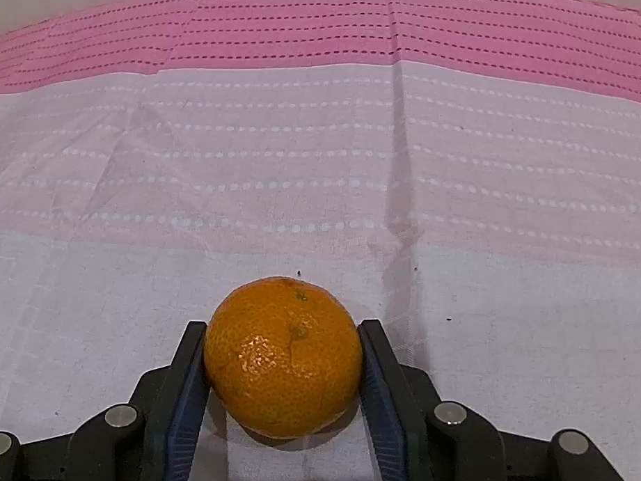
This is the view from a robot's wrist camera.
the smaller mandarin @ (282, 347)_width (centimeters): 3.7
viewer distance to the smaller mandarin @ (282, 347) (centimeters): 9.3
